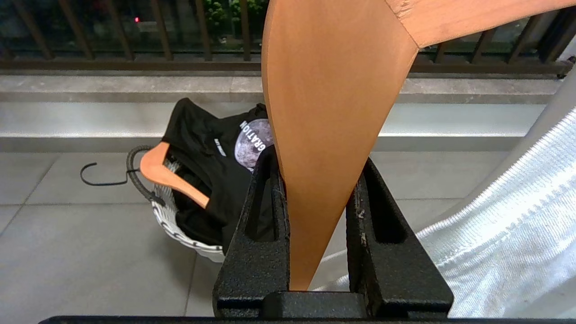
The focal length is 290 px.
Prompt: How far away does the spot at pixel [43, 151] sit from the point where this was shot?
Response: 42.1 in

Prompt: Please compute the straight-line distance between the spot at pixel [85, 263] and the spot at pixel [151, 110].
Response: 19.6 in

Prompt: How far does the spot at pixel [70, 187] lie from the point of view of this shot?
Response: 38.2 in

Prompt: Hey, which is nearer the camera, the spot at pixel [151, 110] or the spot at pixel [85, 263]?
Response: the spot at pixel [85, 263]

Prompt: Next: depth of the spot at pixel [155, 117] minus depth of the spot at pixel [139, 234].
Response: 5.4 in

